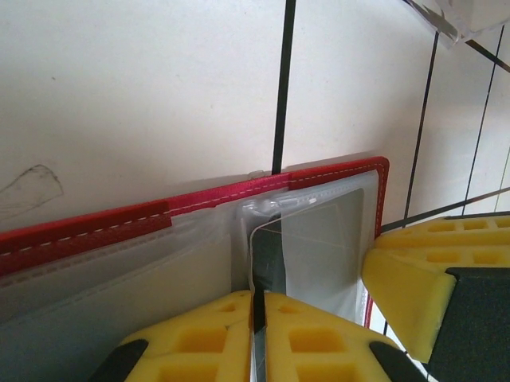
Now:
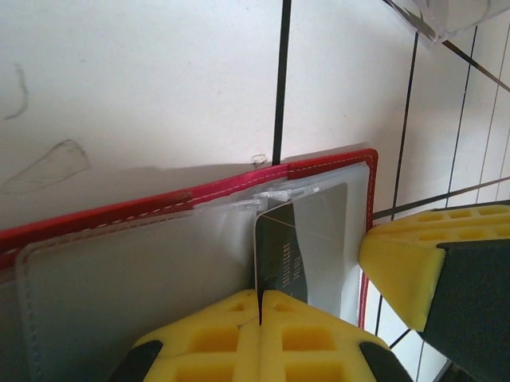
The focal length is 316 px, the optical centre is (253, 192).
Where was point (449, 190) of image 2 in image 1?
[467, 197]
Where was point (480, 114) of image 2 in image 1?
[504, 115]
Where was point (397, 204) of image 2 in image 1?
[409, 213]
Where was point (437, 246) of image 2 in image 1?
[447, 271]
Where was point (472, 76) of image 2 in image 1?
[496, 75]
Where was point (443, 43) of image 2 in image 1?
[466, 42]
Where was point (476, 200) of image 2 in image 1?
[495, 208]
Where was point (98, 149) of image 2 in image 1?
[74, 172]
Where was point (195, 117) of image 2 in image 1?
[184, 133]
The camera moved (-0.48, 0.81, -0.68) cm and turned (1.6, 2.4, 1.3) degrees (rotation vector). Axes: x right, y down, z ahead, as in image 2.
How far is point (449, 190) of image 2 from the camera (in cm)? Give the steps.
Same point in image 1: (467, 197)
Lens distortion: small
Without the rotation = (467, 197) rotated by (-1.6, -2.4, -1.3) degrees = (448, 201)
Disparity in y = 201 - 190 = 11 px
Pixels from centre = 201 - 192 = 9 px
Depth = (focal length · move down - pixels from centre · move ahead) / disparity = (316 · 0.81 - 9 · (-0.68)) / 11 = (255.96 - (-6.12)) / 11 = 262.08 / 11 = 23.8 cm
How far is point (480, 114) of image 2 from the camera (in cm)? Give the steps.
Same point in image 1: (504, 115)
Lens distortion: small
Without the rotation = (504, 115) rotated by (-1.6, -2.4, -1.3) degrees = (480, 121)
Disparity in y = 121 - 114 = 7 px, too small to triangulate
Depth ≈ 27.1 cm
